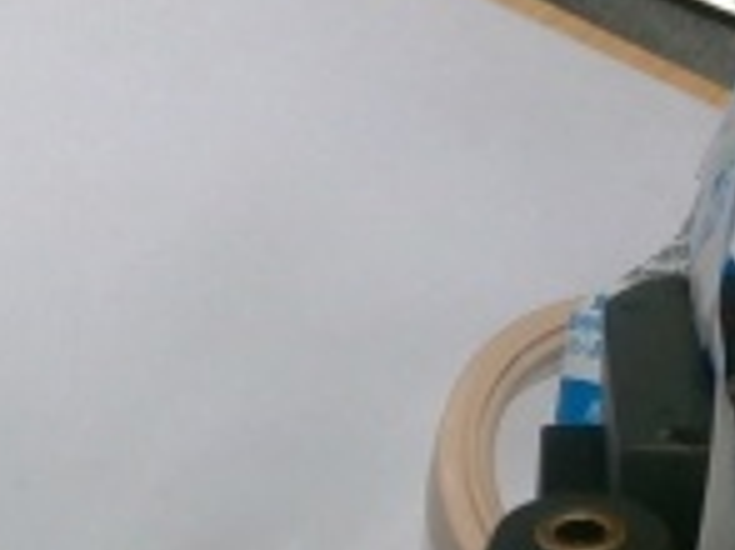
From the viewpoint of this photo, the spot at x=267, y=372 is 12.1 inches away.
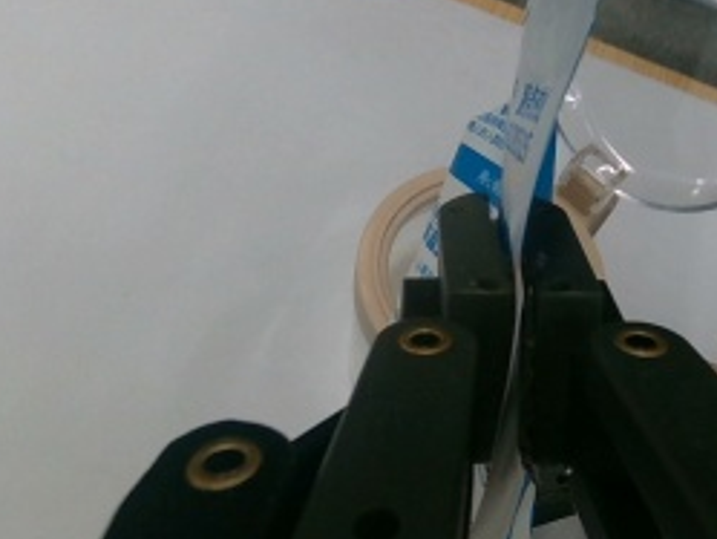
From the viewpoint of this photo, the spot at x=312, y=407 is 10.5 inches away.
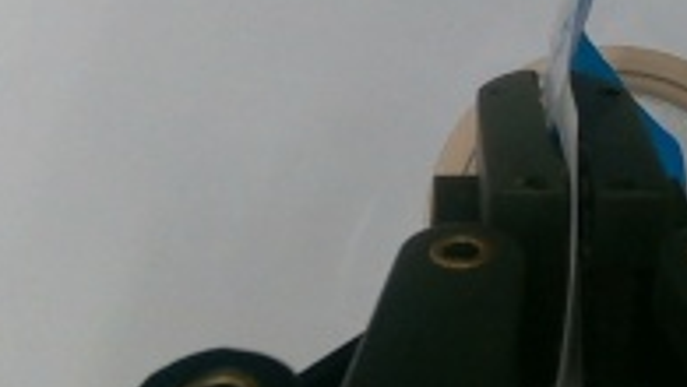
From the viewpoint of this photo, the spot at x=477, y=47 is 10.3 inches away.
